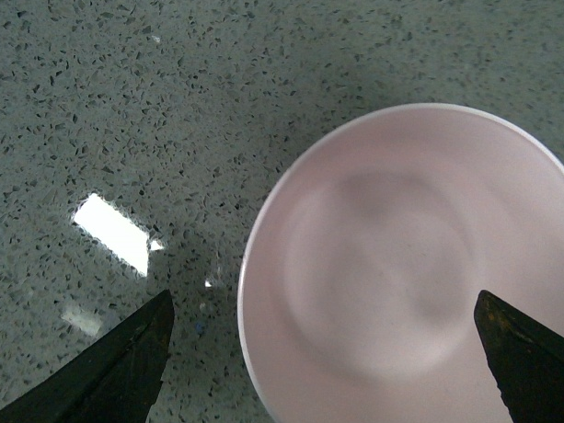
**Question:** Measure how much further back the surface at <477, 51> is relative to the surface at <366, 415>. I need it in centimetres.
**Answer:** 2.7 centimeters

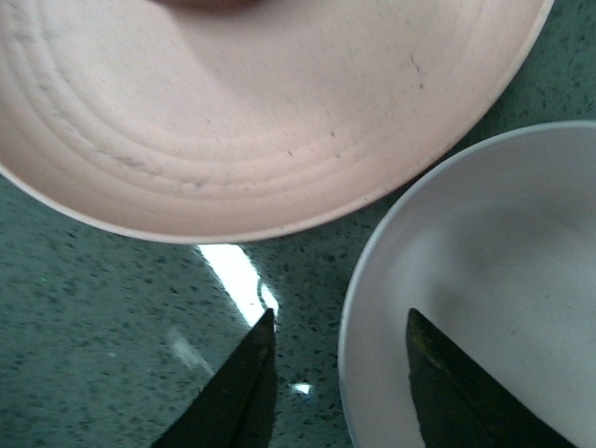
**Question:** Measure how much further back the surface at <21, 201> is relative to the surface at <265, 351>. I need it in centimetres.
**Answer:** 8.7 centimeters

